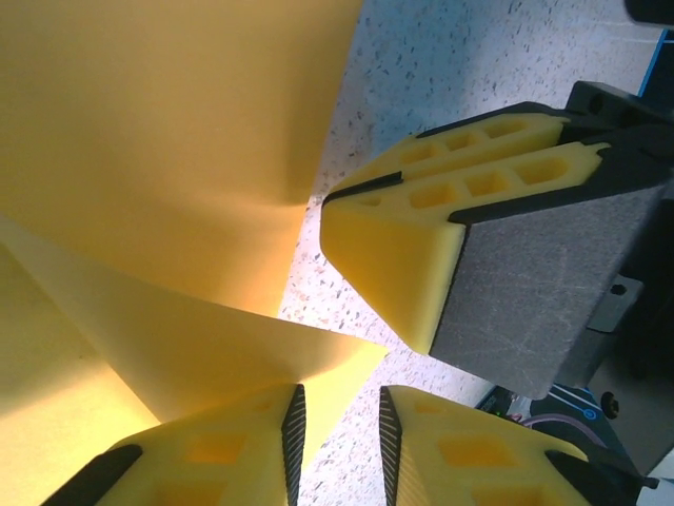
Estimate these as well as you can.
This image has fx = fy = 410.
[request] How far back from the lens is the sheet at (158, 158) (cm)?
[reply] 9 cm.
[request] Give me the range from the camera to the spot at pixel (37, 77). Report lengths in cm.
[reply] 7 cm.
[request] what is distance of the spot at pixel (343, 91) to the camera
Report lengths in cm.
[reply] 12 cm.
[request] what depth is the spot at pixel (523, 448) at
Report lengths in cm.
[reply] 6 cm.
